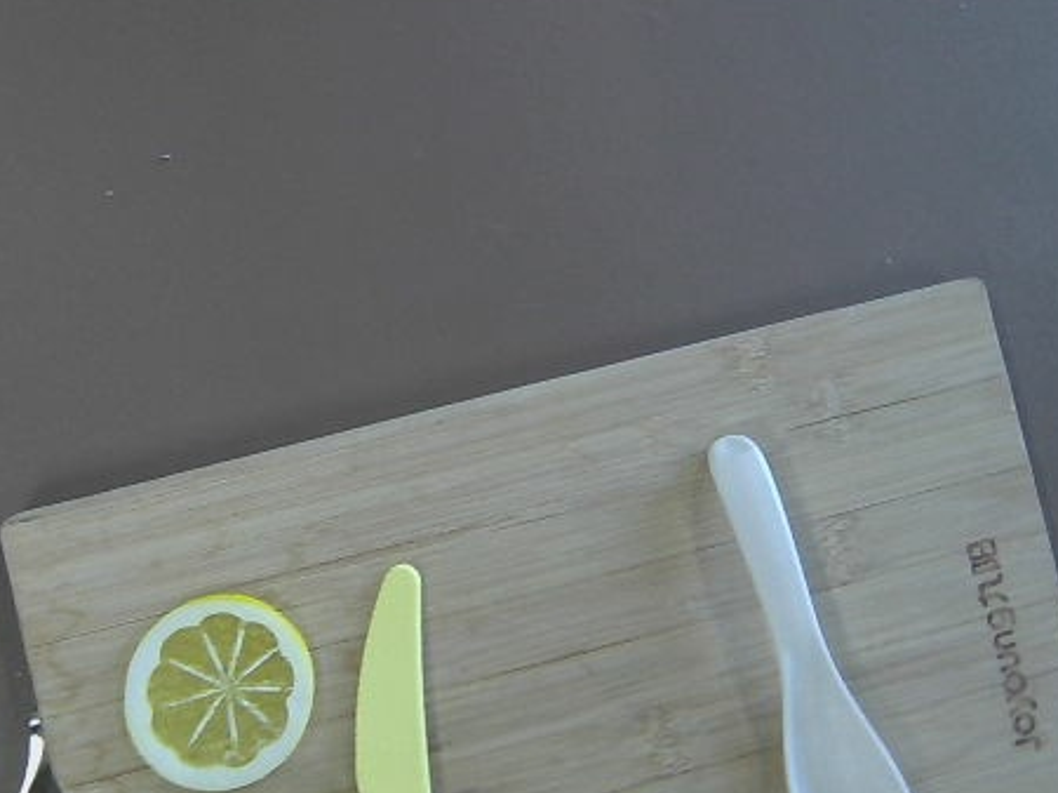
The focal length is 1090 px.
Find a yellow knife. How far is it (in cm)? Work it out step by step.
Position in the image: (391, 692)
Edge pixels: (355, 730), (423, 725)
Size in pixels = sqrt((423 - 355)^2 + (730 - 725)^2) = 68 px
True size ≈ 2.1 cm
Distance from the camera = focal length * true size / size in pixels = 1090 * 2.1 / 68 = 33.7 cm
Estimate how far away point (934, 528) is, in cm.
36.2
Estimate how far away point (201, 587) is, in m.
0.344
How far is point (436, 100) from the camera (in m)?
0.375
